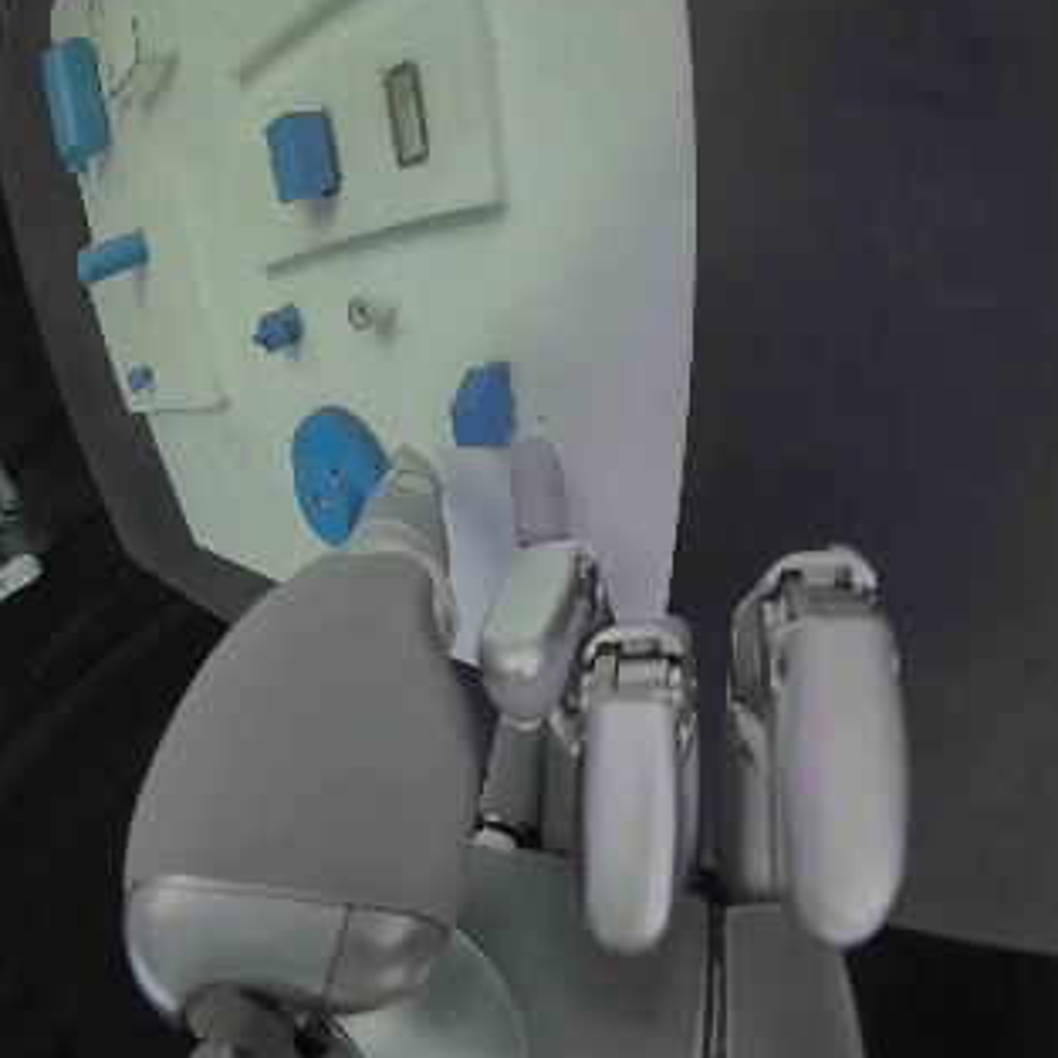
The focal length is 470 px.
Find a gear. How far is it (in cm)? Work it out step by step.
Position in the image: (336, 478)
Edges: (304, 514), (358, 420)
Span in pixels = √((358 − 304)² + (514 − 420)²) = 108 px
Real span ≈ 4.7 cm
Distance from the camera = focal length × real span ÷ span in pixels = 470 × 4.7 ÷ 108 = 20.5 cm
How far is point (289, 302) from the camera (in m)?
0.179
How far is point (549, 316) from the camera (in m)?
0.133
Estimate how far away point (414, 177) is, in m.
0.120
